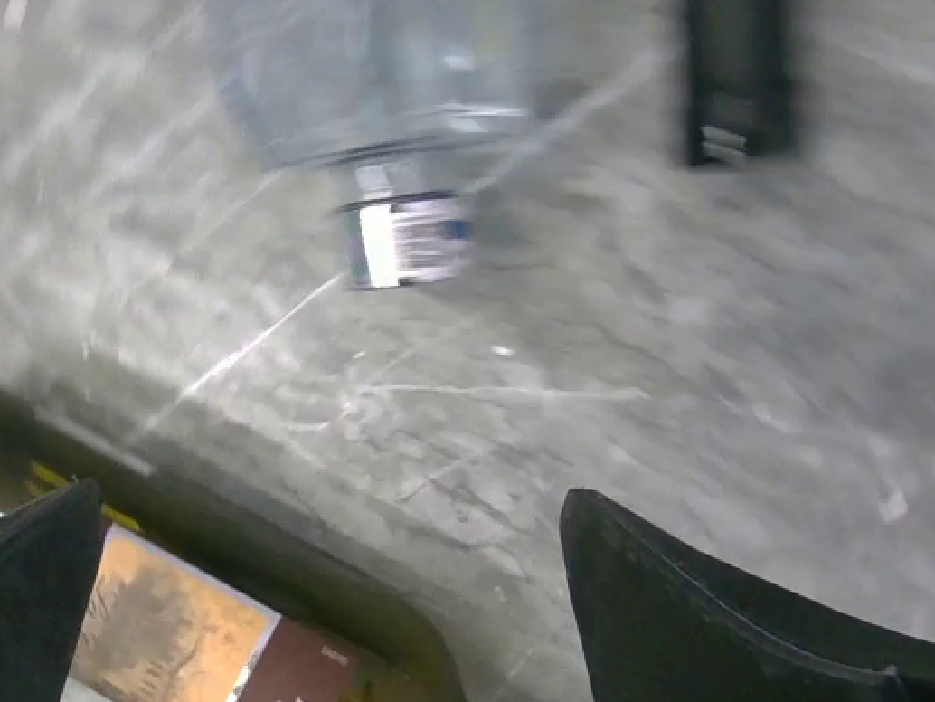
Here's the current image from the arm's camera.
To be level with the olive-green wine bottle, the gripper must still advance 13 millimeters.
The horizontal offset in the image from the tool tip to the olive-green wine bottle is 26 millimeters left.
